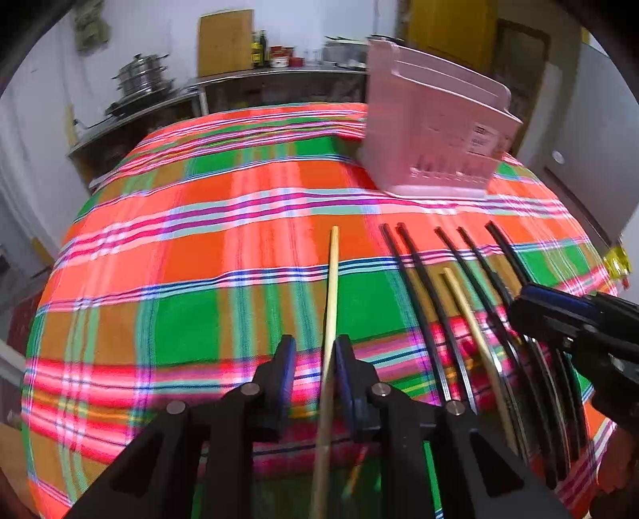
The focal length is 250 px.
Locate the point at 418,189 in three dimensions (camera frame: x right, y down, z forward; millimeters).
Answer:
(95, -84, 206)

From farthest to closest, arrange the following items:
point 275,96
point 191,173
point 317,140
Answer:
point 275,96
point 317,140
point 191,173

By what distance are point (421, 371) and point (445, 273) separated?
0.07 metres

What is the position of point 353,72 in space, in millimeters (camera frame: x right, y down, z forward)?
(180, -1015, 878)

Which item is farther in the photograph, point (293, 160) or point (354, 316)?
point (293, 160)

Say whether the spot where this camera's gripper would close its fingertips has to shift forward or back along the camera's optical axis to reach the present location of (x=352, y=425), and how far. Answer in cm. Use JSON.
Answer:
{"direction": "back", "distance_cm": 6.1}

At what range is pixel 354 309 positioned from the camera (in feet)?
0.46

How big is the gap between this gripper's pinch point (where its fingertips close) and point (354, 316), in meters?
0.03

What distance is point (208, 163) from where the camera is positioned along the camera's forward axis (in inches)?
9.00

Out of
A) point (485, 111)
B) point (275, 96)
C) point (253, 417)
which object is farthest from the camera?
point (275, 96)

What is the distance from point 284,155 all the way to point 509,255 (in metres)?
0.24

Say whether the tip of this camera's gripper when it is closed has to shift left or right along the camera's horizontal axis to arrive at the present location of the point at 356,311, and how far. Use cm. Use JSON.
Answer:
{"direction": "right", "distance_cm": 2.3}

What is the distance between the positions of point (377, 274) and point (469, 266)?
0.260 feet

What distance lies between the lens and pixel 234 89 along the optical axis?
103.0 centimetres

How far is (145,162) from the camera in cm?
24.9

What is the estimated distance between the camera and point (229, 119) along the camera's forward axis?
358mm

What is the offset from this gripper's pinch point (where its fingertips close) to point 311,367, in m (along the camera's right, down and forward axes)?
(-0.002, 0.010, -0.011)

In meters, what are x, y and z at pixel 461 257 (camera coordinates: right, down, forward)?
(0.112, -0.017, 0.166)

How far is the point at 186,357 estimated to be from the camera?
0.12 metres

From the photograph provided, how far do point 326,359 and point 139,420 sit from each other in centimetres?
11.2

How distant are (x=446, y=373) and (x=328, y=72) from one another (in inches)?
50.18

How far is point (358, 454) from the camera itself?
0.306 ft

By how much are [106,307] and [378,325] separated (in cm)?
18.6

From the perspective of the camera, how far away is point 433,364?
0.12 m

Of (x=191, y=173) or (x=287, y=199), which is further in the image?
(x=191, y=173)

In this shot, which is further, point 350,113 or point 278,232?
point 350,113

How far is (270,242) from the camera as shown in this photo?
0.16 m
